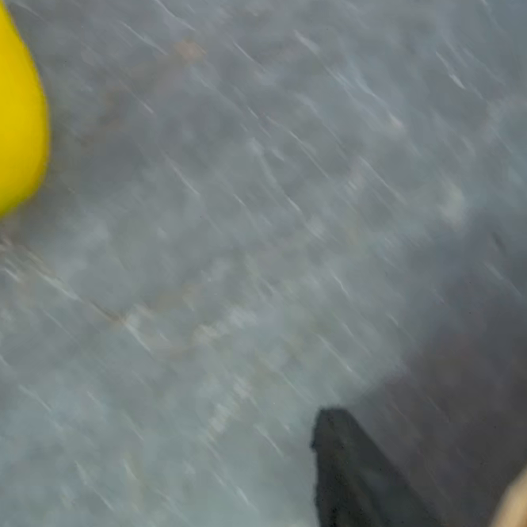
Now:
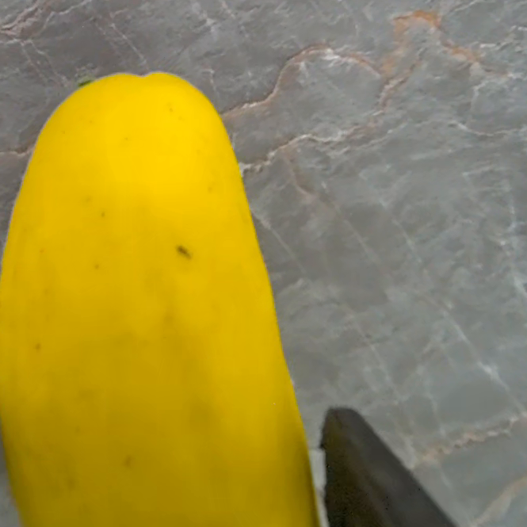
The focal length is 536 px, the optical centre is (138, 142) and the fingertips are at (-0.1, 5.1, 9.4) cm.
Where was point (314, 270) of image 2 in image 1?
[50, 18]
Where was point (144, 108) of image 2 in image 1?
out of view
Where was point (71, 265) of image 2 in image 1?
out of view
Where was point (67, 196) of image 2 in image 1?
out of view
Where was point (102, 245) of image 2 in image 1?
out of view
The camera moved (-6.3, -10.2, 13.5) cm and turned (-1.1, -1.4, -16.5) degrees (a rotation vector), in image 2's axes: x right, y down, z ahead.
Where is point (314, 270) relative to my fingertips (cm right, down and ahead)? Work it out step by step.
Same point in image 1: (50, 18)
Lens distortion: small, but non-square pixels can throw off triangulation
Depth ~ 13.6 cm
Right of the camera ~ 4.4 cm
Down from the camera ~ 3.0 cm
Offset = (right, down, depth) - fingertips = (4.4, 3.0, 13.6) - (-0.1, 5.1, 9.4) = (4.5, -2.1, 4.2) cm
Would the fingertips close on that exact spot? no
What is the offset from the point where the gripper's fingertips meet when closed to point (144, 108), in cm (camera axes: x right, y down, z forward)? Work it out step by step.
Same point in image 1: out of view, so can't triangulate
Depth ~ 9.9 cm
Right of the camera = (x - centre x) * depth / focal length = (144 - 138) * 9.9 / 536 = 0.1 cm
Down from the camera = (y - centre y) * depth / focal length = (108 - 142) * 9.9 / 536 = -0.6 cm
Offset = (right, down, depth) - fingertips = (0.1, -0.6, 9.9) - (-0.1, 5.1, 9.4) = (0.2, -5.7, 0.5) cm
Would the fingertips close on that exact spot? no
